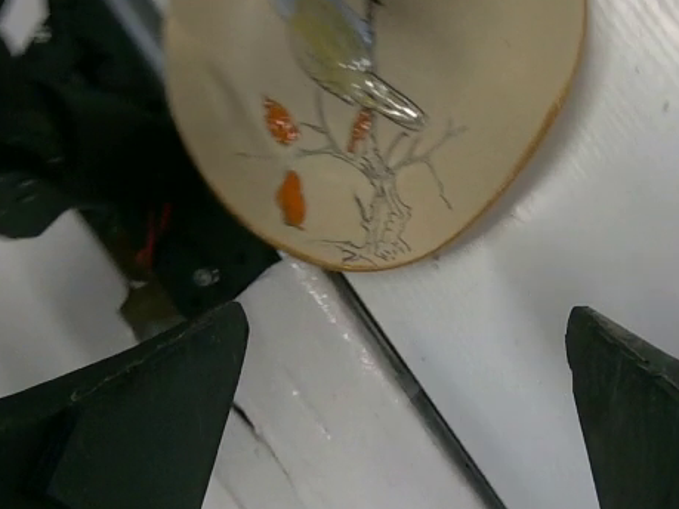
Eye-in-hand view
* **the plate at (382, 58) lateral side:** Left.
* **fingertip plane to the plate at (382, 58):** 0.15 metres.
